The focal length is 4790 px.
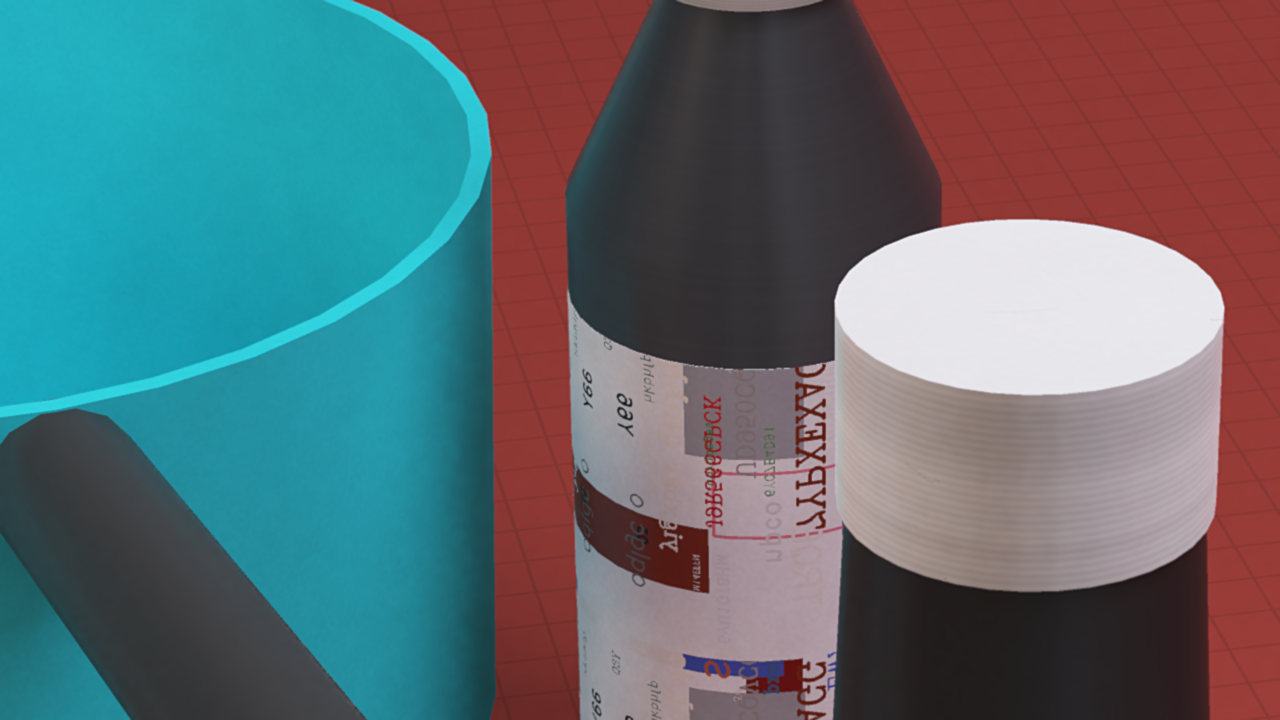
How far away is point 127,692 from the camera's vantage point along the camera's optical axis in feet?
1.88

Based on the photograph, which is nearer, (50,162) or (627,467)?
(627,467)

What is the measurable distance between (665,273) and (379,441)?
55mm

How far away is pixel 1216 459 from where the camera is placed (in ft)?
1.22

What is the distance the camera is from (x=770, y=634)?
0.68 meters

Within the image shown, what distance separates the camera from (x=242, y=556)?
0.68 meters

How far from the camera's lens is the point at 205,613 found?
1.862 ft

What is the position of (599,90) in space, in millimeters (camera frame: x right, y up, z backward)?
(-8, 55, -970)

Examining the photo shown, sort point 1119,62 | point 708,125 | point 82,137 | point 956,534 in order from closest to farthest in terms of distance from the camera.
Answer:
point 956,534 < point 708,125 < point 82,137 < point 1119,62

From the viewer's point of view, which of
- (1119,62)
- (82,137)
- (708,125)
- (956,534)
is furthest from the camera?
(1119,62)

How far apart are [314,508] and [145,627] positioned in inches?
4.31

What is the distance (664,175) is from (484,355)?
0.242 feet

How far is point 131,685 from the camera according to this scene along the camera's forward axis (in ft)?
1.87

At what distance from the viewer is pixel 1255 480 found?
820 mm

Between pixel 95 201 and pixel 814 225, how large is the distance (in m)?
0.19

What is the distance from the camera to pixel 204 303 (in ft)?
2.67

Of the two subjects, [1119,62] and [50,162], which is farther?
[1119,62]

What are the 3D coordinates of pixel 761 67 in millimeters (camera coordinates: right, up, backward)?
(17, 40, -655)

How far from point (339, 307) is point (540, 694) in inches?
4.34

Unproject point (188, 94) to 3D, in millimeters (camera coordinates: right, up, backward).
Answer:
(-75, 44, -797)

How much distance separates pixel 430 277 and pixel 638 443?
0.135 feet

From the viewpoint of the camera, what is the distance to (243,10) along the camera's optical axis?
0.79m

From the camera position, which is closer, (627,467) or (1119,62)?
(627,467)
